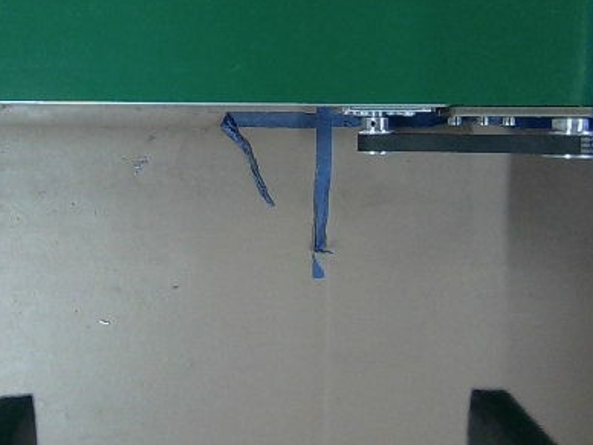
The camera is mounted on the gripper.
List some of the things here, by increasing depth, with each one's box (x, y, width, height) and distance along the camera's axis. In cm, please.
blue tape: [390, 113, 58, 15], 39.2 cm
blue tape: [312, 107, 21, 173], 45.2 cm
blue tape: [232, 112, 130, 16], 45.5 cm

